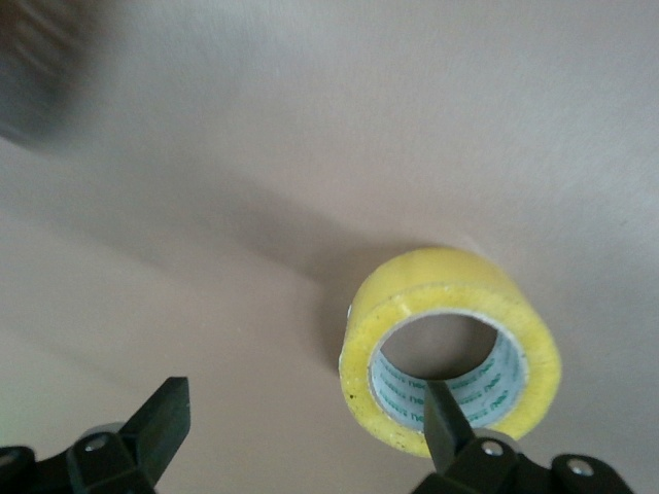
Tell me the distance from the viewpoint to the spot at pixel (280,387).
Relative to the camera, the spot at pixel (280,387) sits at a depth of 0.282 m.
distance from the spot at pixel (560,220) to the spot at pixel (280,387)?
The spot at pixel (280,387) lies at a distance from the spot at pixel (560,220) of about 0.208 m.
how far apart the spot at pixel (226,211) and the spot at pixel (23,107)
distance from the spot at pixel (226,211) to the spot at pixel (23,107) is roughly 0.135 m
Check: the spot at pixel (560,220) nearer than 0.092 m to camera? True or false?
false
